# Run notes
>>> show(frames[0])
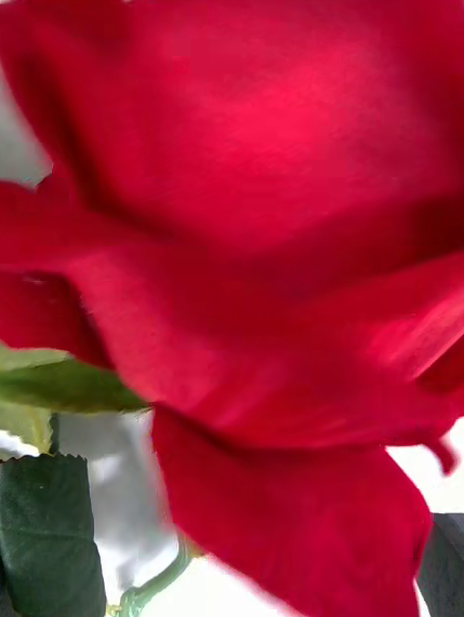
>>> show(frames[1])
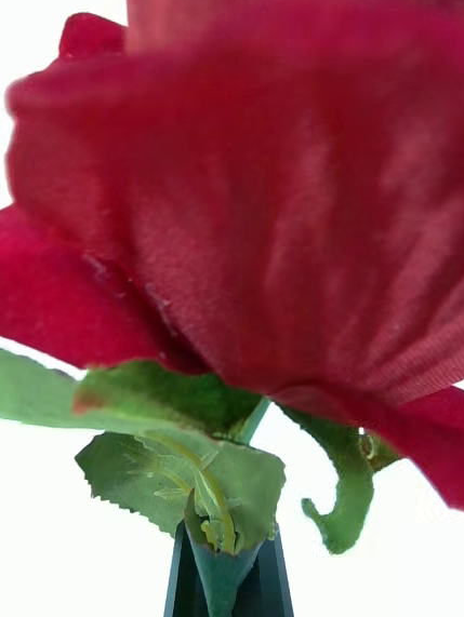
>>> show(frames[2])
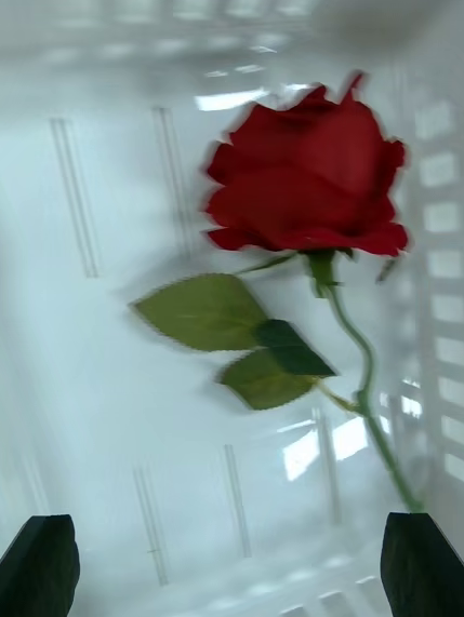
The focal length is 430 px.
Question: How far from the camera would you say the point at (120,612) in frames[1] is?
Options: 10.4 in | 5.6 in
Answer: 10.4 in

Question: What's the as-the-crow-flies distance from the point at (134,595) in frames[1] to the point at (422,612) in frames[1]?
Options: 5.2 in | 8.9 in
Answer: 8.9 in

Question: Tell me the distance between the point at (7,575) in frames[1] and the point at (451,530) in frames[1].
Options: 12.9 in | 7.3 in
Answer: 12.9 in

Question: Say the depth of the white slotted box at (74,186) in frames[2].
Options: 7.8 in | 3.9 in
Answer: 7.8 in

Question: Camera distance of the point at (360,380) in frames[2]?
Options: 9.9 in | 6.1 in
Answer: 9.9 in

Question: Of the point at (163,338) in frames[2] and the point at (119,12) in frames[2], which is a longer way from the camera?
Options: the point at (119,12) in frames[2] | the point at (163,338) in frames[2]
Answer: the point at (163,338) in frames[2]

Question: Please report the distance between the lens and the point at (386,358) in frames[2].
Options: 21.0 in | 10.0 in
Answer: 10.0 in

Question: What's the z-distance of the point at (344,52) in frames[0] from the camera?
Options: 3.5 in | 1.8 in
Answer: 3.5 in

